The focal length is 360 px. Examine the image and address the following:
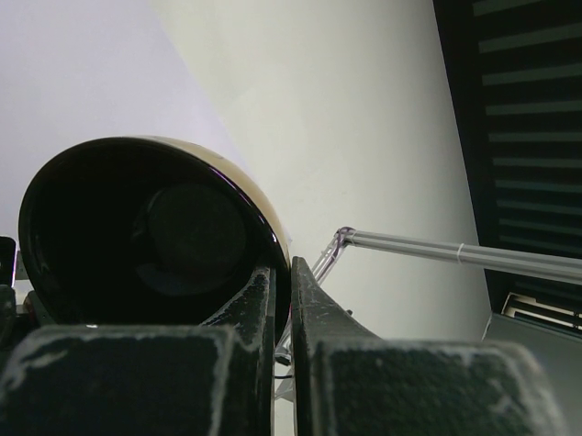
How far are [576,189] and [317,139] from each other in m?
1.534

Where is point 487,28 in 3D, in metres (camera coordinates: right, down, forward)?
(0.826, -0.793, 1.499)

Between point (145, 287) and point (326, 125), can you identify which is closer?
point (145, 287)

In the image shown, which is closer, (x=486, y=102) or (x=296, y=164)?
(x=296, y=164)

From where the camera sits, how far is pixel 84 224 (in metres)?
0.163

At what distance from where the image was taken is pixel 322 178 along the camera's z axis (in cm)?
111.8

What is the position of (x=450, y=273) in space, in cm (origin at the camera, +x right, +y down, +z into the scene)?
(89.3, 30.9, 200.6)

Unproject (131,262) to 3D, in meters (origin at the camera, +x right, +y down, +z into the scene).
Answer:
(-0.082, 0.023, 0.184)

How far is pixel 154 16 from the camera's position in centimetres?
64.8

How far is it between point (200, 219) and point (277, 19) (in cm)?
87.9

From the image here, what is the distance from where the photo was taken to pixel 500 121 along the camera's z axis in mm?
1750

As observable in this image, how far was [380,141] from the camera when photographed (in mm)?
1343

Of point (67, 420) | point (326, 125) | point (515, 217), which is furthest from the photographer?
point (515, 217)

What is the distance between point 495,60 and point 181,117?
149.0 cm

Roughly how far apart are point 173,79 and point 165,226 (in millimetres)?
590

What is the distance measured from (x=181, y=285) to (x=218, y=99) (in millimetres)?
685

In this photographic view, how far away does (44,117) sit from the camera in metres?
0.530

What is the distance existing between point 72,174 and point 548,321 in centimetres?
316.3

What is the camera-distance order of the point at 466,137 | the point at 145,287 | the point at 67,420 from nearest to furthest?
the point at 67,420 < the point at 145,287 < the point at 466,137

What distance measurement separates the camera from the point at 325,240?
1.173 metres

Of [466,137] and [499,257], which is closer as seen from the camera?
[499,257]

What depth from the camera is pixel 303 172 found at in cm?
104.7

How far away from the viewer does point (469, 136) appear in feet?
6.213
